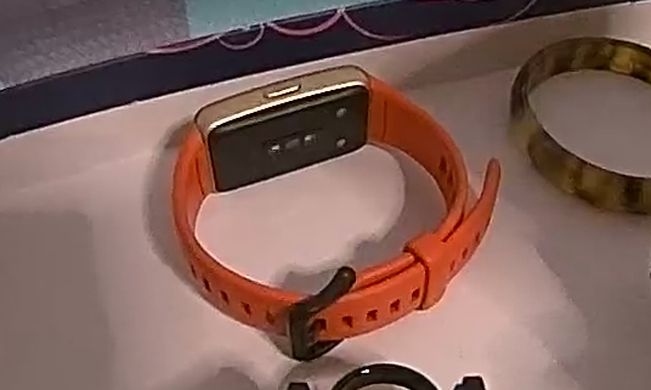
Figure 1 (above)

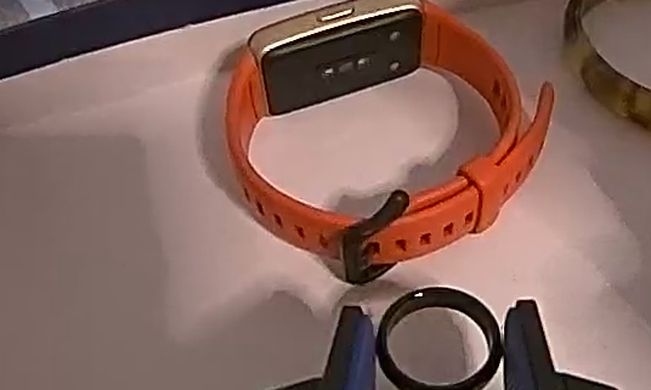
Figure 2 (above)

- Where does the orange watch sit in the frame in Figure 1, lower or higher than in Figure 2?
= lower
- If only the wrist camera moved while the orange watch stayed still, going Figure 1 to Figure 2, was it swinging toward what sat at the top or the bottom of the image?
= the bottom
